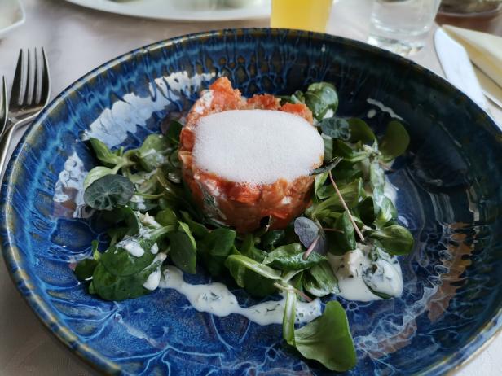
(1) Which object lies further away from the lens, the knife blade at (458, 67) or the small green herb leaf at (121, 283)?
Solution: the knife blade
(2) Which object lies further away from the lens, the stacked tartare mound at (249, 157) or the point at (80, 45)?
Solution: the point at (80, 45)
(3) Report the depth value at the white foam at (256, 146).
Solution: about 41.3 cm
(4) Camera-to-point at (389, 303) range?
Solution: about 38.6 cm
